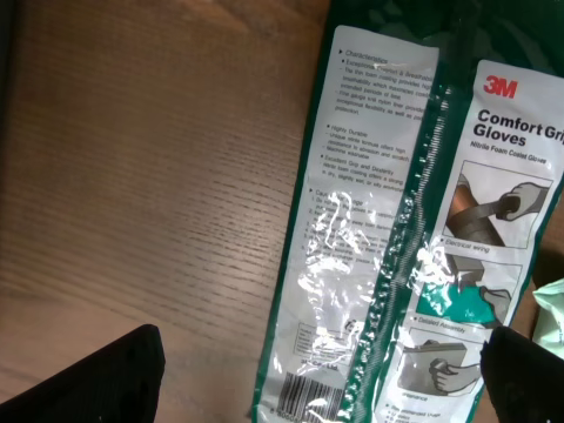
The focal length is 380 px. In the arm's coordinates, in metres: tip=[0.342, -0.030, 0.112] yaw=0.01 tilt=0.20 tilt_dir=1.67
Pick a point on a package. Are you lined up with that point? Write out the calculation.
Package: at (462, 82)
Where the gripper would land: (322, 224)
Gap right in the picture ≈ 0.065 m
Gap up in the picture ≈ 0.070 m
Picture right, in the arm's axes = (cos(yaw), sin(yaw)) = (cos(0.01), sin(0.01)) = (1.000, 0.010)
Picture up, in the arm's axes = (-sin(yaw), cos(yaw)) = (-0.010, 1.000)
Move = gap right × picture right + gap up × picture up = 0.065 × (1.000, 0.010) + 0.070 × (-0.010, 1.000) = (0.064, 0.071) m
Target = tip + move = (0.342, -0.030) + (0.064, 0.071) = (0.406, 0.041) m
Length of the move = √(0.064² + 0.071²) = 0.096 m
Lined up (within 0.02 m)? 0.096 ≥ 0.02, so no
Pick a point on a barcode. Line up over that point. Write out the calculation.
Barcode: at (308, 400)
Where the gripper would land: (322, 224)
Gap right in the picture ≈ -0.007 m
Gap up in the picture ≈ -0.111 m
Picture right, in the arm's axes = (cos(yaw), sin(yaw)) = (cos(0.01), sin(0.01)) = (1.000, 0.010)
Picture up, in the arm's axes = (-sin(yaw), cos(yaw)) = (-0.010, 1.000)
Move = gap right × picture right + gap up × picture up = -0.007 × (1.000, 0.010) + (-0.111) × (-0.010, 1.000) = (-0.006, -0.111) m
Target = tip + move = (0.342, -0.030) + (-0.006, -0.111) = (0.336, -0.141) m
Length of the move = √((-0.006)² + (-0.111)²) = 0.111 m
Lined up before the move (within 0.02 m)? 0.111 ≥ 0.02, so no
